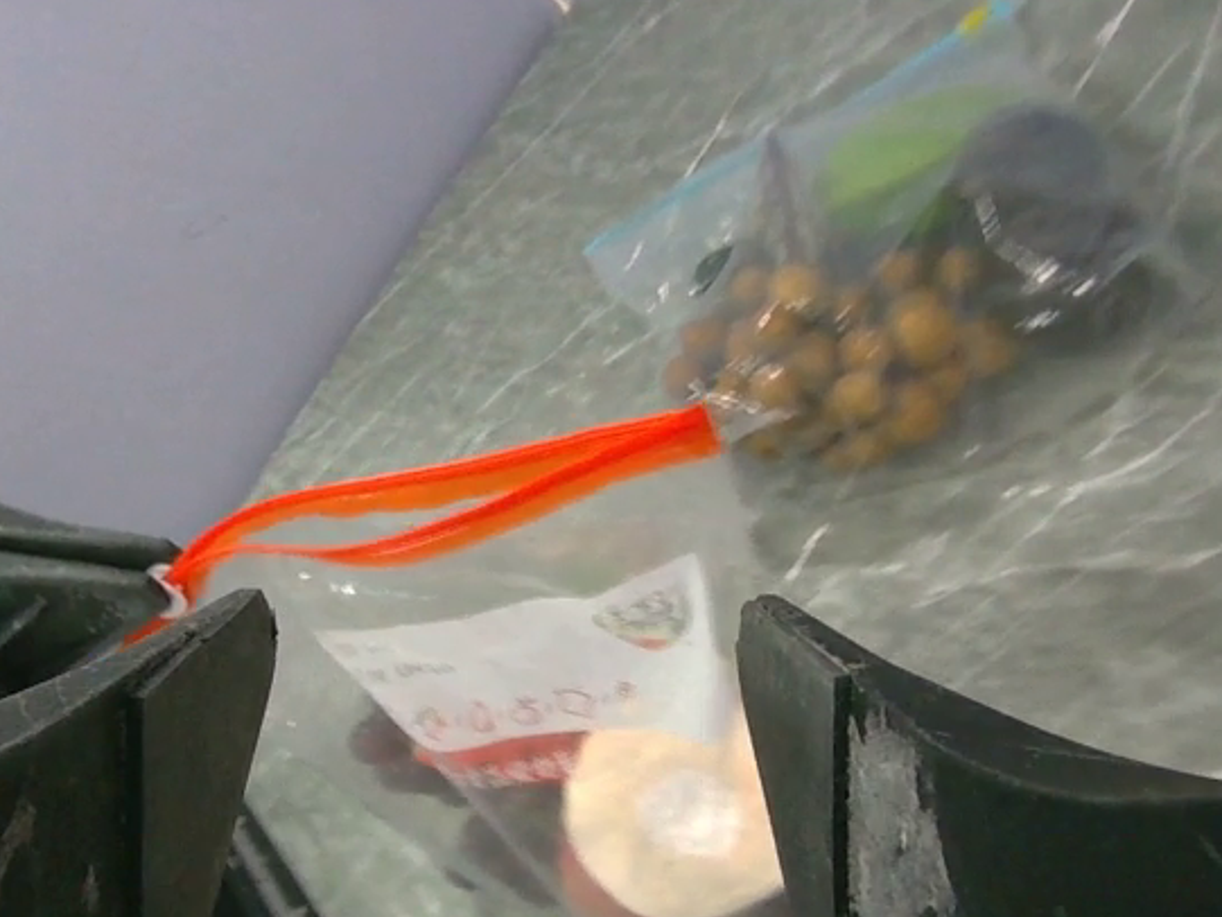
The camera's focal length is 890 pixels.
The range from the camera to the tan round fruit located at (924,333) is 364 millimetres.
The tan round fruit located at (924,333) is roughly 25 millimetres across.
